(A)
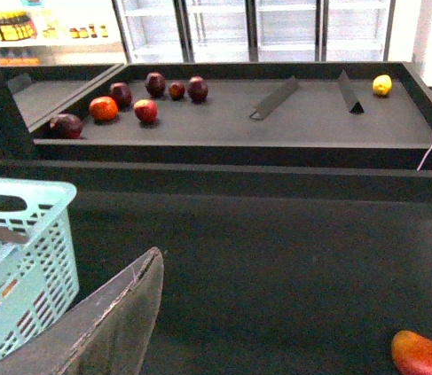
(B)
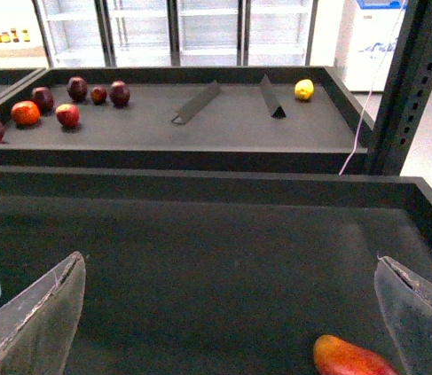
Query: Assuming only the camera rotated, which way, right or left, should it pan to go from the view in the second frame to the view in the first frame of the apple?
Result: left
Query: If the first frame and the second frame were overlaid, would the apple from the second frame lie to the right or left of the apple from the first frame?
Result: left
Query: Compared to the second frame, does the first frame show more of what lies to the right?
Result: no
